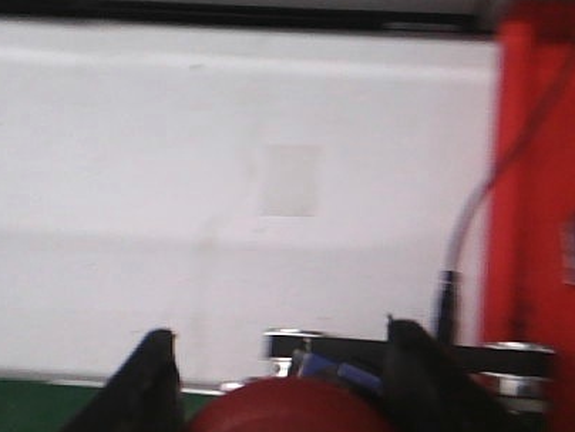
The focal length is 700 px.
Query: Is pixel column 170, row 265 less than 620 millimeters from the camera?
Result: Yes.
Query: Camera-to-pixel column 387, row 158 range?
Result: 373 millimeters.
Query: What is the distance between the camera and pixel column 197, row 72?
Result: 394 millimeters.
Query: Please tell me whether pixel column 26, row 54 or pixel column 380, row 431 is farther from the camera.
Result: Pixel column 26, row 54.
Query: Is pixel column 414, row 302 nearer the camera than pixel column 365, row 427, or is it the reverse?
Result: Pixel column 365, row 427.
